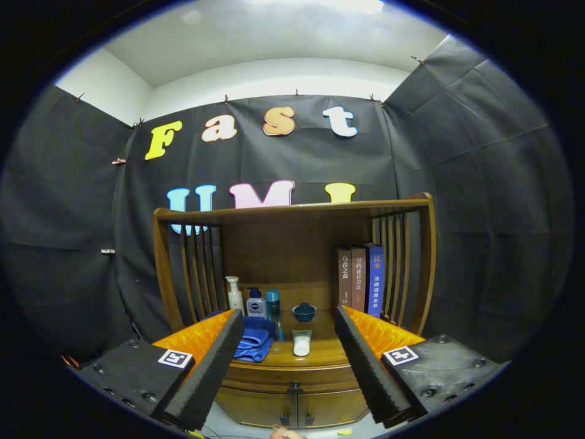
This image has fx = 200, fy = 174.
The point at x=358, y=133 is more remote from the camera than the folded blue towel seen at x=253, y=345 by 781 millimeters.
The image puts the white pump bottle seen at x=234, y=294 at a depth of 540 millimeters.
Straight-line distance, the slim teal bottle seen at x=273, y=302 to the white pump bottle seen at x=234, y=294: 120 millimeters.
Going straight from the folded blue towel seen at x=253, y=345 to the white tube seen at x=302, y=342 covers 120 millimeters.
